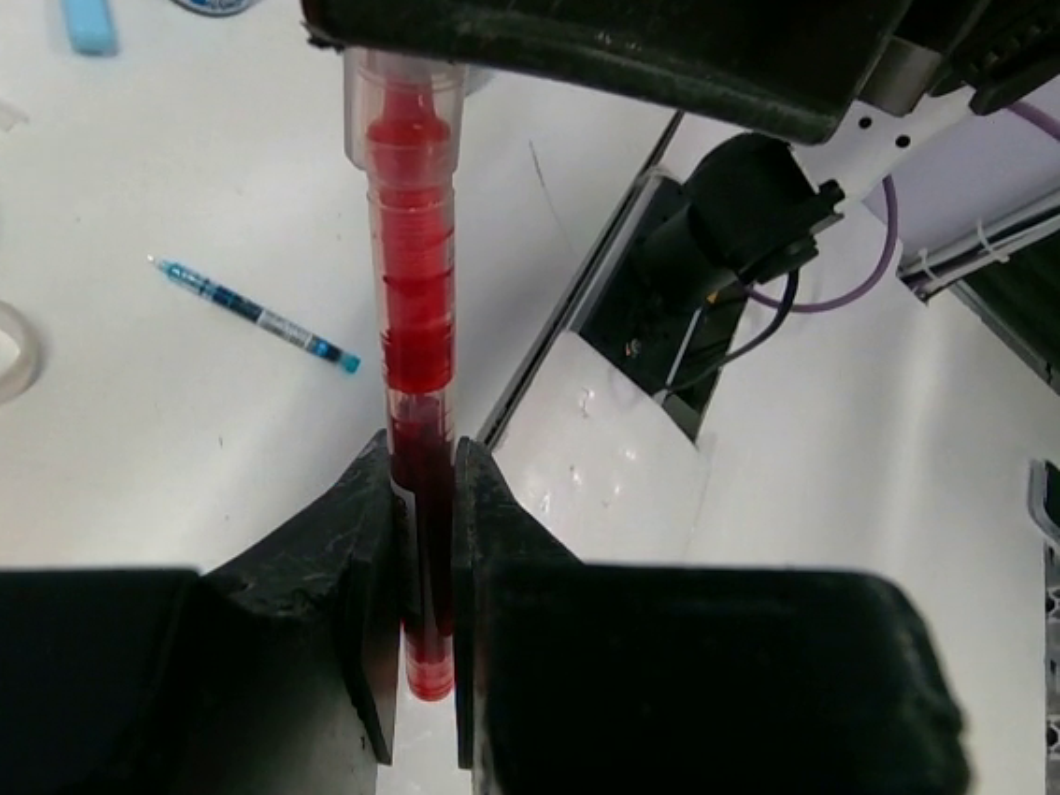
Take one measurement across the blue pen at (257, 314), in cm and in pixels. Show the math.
True size ≈ 12.4 cm
Opposite edges: (148, 258), (358, 367)
Apparent size = √((358 − 148)² + (367 − 258)²) = 237 px
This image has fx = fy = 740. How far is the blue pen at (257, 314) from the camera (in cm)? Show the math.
Distance = focal length × true size ÷ apparent size = 740 × 12.4 ÷ 237 = 38.7 cm
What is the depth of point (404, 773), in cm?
32.5
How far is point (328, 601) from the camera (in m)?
0.07
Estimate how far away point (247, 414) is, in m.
0.37
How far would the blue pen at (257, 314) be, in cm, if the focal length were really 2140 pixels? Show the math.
Distance = focal length × true size ÷ apparent size = 2140 × 12.4 ÷ 237 = 112.0 cm
